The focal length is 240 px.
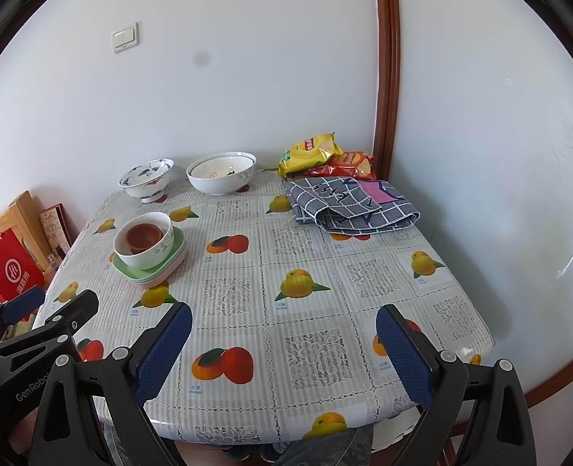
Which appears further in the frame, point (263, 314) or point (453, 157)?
point (453, 157)

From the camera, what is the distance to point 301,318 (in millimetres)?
318

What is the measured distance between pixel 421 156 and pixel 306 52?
46.0 centimetres

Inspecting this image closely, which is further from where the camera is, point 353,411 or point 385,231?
point 385,231

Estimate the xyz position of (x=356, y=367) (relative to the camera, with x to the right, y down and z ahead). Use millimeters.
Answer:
(90, 172, 257)

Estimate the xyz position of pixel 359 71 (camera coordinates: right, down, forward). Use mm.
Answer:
(235, -520, 602)

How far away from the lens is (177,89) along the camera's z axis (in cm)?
55.4

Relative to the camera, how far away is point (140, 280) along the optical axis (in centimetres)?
32.9

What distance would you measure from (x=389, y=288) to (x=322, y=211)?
21.1 cm

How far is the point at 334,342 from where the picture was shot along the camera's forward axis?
11.35 inches

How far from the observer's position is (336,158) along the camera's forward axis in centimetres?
63.7

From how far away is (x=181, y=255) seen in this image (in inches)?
15.39

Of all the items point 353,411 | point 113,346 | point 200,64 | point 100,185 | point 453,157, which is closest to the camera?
point 353,411

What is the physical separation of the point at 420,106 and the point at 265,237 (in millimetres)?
569

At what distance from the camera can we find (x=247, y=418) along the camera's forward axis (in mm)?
208

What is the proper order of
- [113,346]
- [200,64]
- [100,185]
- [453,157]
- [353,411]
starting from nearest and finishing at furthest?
1. [353,411]
2. [113,346]
3. [453,157]
4. [200,64]
5. [100,185]

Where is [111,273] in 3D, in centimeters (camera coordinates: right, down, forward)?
(-36.4, 8.0, 38.3)

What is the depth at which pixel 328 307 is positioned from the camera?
1.086ft

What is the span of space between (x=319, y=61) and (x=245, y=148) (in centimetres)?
37.2

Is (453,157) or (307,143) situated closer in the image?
(453,157)

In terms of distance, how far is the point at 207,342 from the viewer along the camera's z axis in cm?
28.8

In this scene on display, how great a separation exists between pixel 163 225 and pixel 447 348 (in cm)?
52.8

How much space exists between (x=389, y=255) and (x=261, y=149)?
0.513 metres
